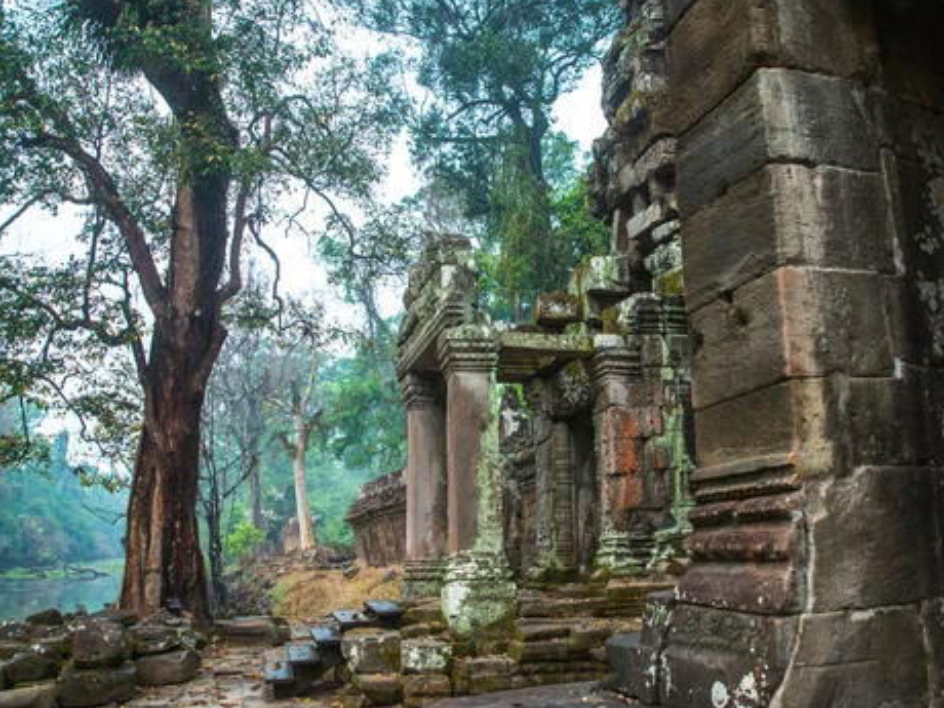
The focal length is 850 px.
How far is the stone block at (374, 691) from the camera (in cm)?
660.9
